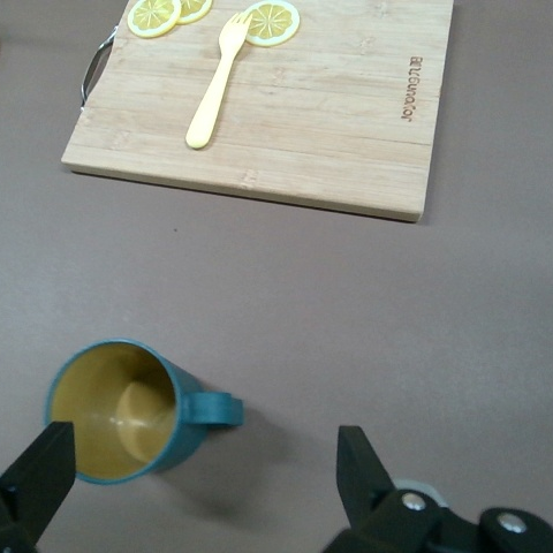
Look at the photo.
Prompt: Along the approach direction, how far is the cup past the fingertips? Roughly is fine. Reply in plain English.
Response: 0.18 metres from the fingertips.

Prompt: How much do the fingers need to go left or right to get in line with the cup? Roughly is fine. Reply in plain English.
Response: Something like 0.06 metres left.

